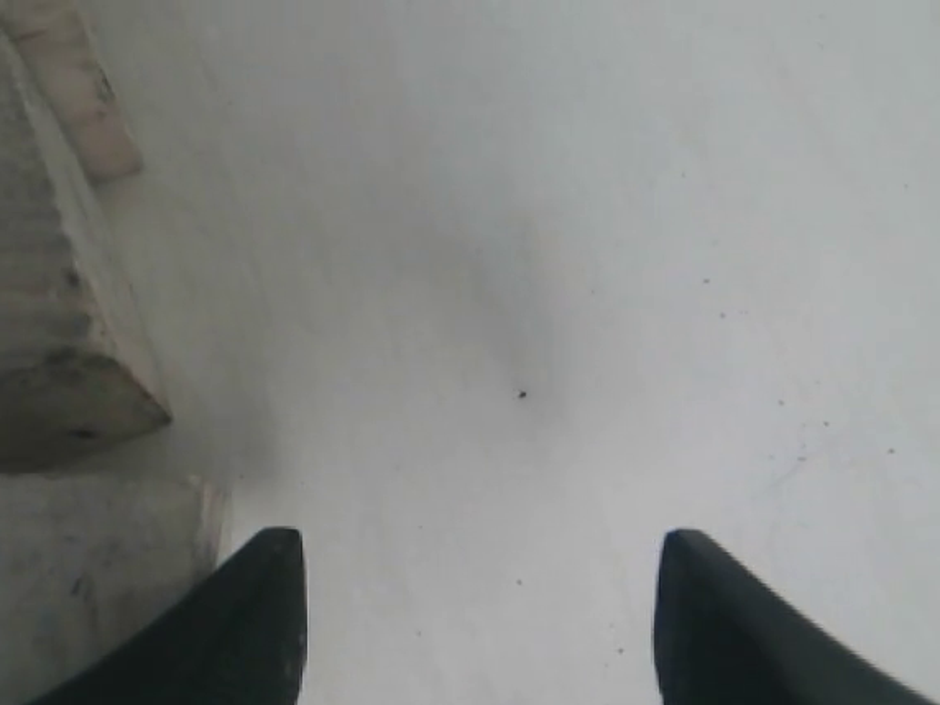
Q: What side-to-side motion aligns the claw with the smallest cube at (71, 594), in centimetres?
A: left 5
